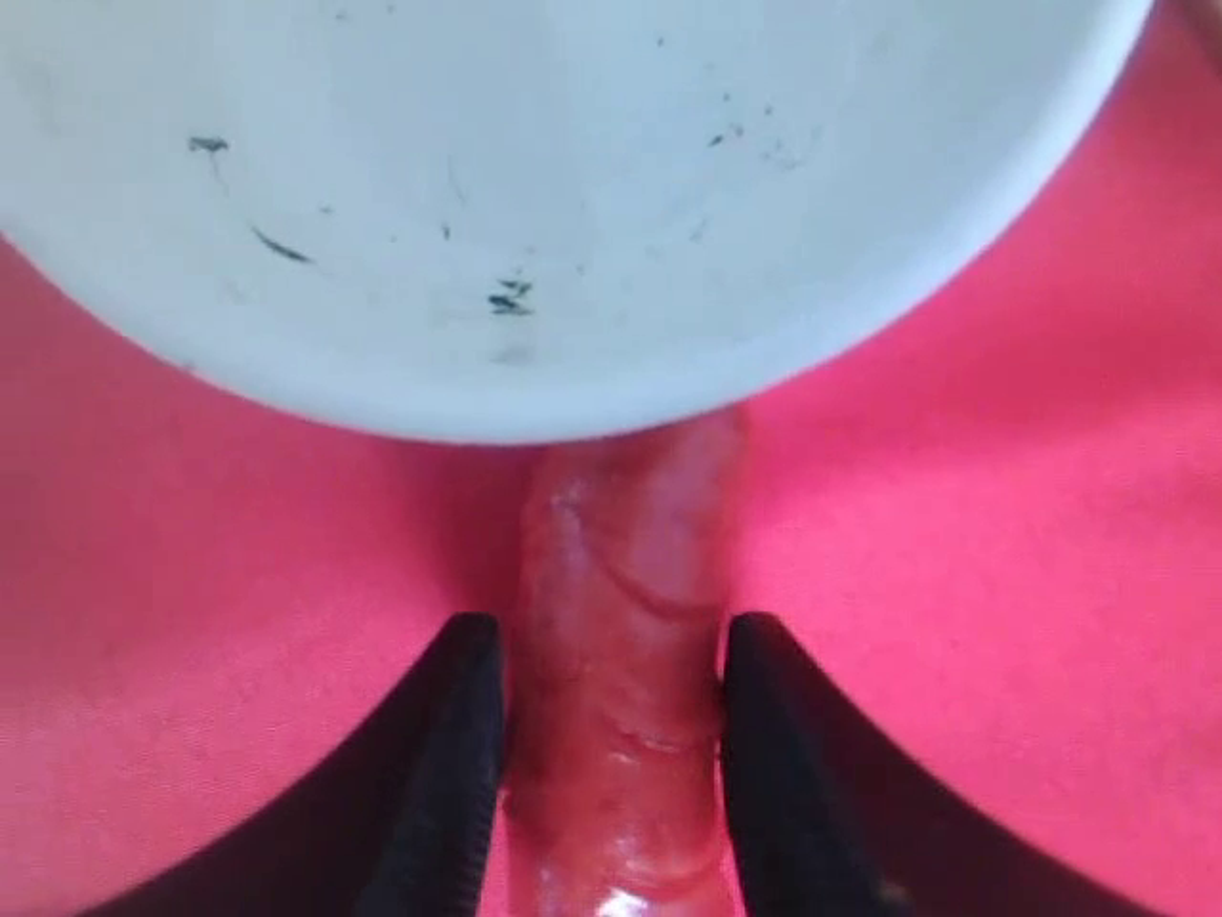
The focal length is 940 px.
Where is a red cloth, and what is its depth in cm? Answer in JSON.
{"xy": [986, 511], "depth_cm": 13.4}
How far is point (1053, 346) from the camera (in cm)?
13.5
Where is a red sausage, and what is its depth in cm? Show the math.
Position in the image: (613, 631)
Opposite edges: (509, 660), (715, 666)
Size in pixels = √((715 - 509)² + (666 - 660)²) = 206 px
Physical size ≈ 2.2 cm
Depth = focal length × physical size / size in pixels = 940 × 2.2 / 206 = 10.0 cm
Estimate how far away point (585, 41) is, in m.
0.134
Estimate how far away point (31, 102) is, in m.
0.098
